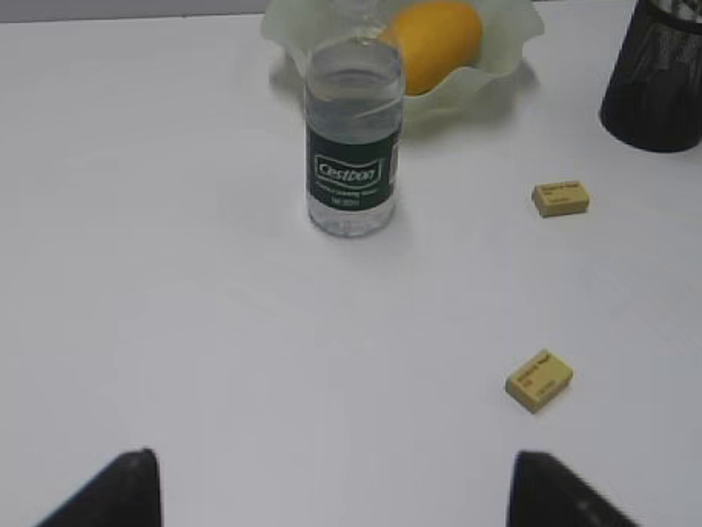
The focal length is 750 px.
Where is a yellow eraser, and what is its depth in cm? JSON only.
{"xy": [546, 375], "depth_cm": 39.5}
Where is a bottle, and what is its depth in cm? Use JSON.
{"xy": [354, 72], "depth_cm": 40.5}
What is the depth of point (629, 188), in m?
0.53
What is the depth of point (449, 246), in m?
0.48
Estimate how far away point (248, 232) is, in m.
0.49
